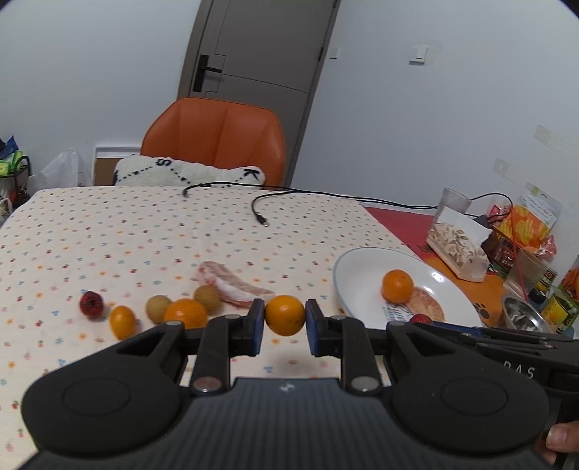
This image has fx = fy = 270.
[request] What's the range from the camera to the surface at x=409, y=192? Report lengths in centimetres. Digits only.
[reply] 103.6
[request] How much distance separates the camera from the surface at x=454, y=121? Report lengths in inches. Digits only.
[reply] 31.3
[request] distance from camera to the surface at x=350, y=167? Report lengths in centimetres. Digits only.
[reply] 136.5
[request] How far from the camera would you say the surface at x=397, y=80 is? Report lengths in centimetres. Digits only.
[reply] 101.6
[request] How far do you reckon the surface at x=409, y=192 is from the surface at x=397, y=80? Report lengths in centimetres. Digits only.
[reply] 55.0
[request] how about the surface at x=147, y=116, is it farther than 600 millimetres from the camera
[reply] yes
